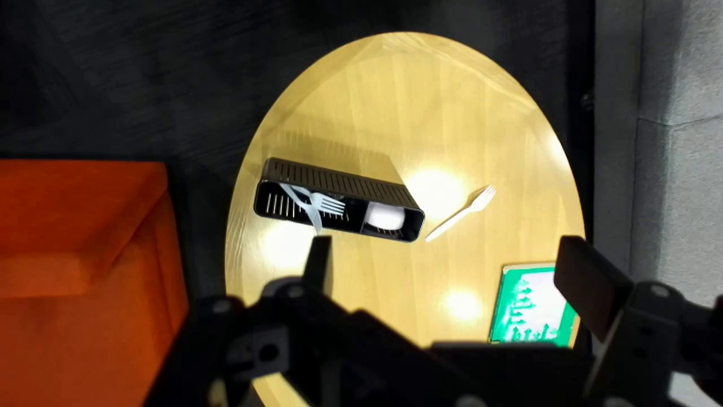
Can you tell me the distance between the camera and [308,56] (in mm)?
1138

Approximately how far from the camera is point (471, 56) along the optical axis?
2.162 feet

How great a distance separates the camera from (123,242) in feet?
2.653

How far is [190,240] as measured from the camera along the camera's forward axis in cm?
132.3

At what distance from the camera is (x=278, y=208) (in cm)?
65.5

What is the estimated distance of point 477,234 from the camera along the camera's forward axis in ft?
2.670

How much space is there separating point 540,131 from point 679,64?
32.8cm

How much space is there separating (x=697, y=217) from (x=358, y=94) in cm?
82.3

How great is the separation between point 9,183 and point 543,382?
1.131m

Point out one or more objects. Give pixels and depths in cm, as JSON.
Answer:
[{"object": "table", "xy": [404, 271], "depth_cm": 83.9}]

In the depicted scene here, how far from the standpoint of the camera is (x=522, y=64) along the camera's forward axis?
1.195 m

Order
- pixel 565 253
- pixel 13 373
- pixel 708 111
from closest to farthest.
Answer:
pixel 565 253
pixel 708 111
pixel 13 373

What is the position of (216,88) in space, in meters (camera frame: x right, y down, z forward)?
(-0.410, -0.323, 1.144)

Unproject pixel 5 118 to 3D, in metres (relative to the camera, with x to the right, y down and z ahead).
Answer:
(-0.970, -0.235, 1.120)

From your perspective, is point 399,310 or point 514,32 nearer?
point 399,310

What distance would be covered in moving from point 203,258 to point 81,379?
45.8 cm

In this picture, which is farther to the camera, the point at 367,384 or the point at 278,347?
the point at 278,347

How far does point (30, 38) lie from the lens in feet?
3.407
